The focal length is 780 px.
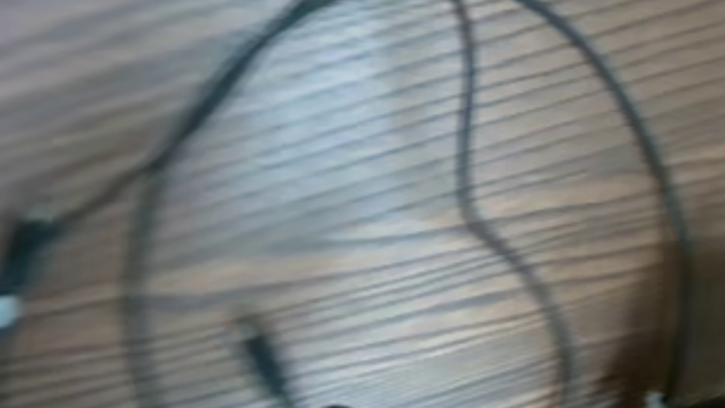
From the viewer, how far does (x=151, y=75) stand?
28.8 centimetres

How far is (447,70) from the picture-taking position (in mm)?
305

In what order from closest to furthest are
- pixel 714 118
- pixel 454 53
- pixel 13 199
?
pixel 13 199 < pixel 454 53 < pixel 714 118

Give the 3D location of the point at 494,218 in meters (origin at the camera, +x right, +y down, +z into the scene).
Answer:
(0.055, 0.006, 0.314)

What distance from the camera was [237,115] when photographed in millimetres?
294

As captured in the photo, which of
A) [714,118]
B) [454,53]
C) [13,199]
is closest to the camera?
[13,199]

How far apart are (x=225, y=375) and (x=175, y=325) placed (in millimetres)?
26

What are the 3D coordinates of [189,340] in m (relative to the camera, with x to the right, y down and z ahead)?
(-0.060, 0.049, 0.298)

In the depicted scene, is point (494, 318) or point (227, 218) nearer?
point (227, 218)

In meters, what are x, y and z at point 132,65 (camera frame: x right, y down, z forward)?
(-0.077, -0.048, 0.286)

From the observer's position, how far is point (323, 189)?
0.301 m

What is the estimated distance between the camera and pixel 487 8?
0.306 m

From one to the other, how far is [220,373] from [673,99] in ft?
0.714

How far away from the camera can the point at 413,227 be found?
12.15 inches

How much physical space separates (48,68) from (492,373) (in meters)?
0.199

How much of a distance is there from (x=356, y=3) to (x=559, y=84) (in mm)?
89

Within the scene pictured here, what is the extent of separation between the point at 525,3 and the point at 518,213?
8.6 centimetres

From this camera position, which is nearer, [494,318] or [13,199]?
[13,199]

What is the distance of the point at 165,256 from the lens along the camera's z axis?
11.56 inches

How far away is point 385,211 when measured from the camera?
12.04 inches

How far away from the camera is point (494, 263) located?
31.6 centimetres

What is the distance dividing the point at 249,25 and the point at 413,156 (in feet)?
0.254

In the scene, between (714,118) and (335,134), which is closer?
(335,134)
